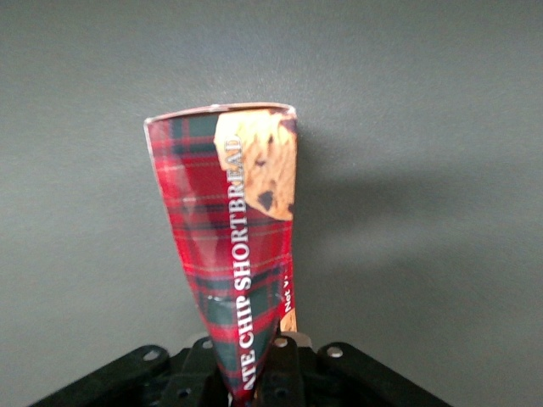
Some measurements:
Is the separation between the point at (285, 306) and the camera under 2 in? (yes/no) No
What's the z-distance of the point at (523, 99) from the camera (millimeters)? It's roughly 170 mm from the lens.
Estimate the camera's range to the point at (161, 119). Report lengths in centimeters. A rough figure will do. About 9 cm from the camera.
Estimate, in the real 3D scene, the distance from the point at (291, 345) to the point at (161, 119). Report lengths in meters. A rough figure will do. Approximately 0.08 m.
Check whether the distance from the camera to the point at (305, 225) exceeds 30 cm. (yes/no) No
